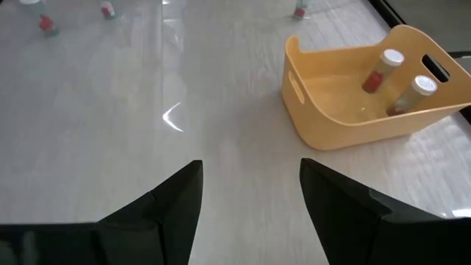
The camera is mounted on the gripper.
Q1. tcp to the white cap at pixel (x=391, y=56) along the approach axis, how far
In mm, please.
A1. 228 mm

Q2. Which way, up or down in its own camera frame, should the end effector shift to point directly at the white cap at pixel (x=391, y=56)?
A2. Up

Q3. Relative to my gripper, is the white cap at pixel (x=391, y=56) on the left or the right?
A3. Right

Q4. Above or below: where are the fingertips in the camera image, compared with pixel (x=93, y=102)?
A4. Below

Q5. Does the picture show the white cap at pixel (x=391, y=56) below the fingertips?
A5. No

